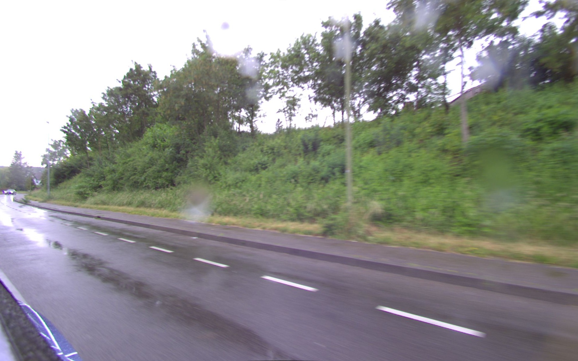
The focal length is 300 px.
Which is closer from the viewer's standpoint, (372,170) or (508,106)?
(372,170)

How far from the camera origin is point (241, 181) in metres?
14.1

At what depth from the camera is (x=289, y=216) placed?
9806 millimetres

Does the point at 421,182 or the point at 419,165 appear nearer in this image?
the point at 421,182

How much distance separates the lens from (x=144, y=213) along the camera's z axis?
14719 mm

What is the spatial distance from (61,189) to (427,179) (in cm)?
4535

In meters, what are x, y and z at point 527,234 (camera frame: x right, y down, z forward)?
(4.80, 1.06, 5.93)

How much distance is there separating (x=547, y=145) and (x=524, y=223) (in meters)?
3.34

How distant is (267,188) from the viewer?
1246 cm

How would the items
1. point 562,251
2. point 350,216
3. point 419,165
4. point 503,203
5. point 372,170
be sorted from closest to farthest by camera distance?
1. point 562,251
2. point 503,203
3. point 350,216
4. point 419,165
5. point 372,170

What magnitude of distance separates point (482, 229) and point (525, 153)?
286 cm

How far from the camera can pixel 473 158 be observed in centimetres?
821

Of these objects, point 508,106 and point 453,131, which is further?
point 508,106

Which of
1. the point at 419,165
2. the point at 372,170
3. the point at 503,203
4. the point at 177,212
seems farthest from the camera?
the point at 177,212

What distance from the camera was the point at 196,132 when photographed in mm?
20685

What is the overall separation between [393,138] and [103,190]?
20606 millimetres

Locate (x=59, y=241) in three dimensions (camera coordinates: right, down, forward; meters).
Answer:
(-6.46, 1.72, 8.60)

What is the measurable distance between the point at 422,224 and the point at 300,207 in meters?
3.66

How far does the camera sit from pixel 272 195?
11465 mm

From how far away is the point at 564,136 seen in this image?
24.8 feet

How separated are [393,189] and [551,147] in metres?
3.91

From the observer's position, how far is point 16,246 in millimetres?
8003

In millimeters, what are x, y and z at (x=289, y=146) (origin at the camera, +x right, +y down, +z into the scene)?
(258, -1740, 16360)
